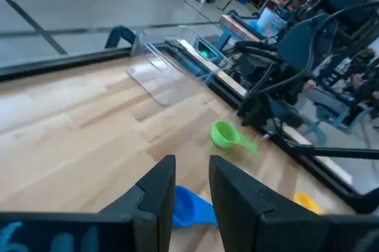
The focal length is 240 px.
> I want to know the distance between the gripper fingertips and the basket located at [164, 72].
Approximately 431 mm.
